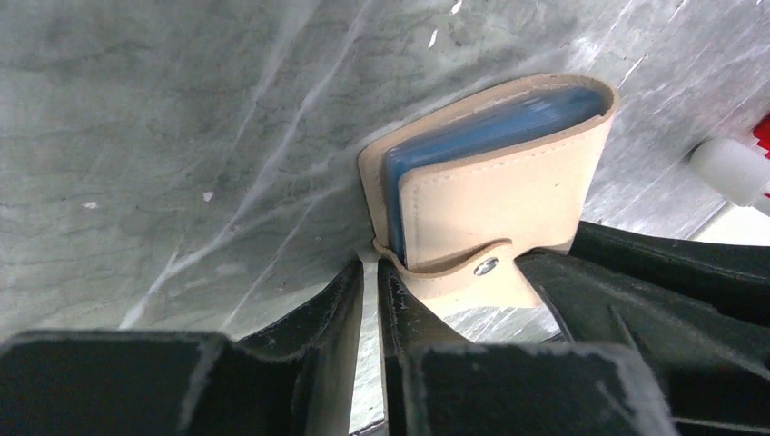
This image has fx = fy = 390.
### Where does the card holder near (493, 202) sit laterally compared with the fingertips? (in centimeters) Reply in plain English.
3.8 centimeters right, more or less.

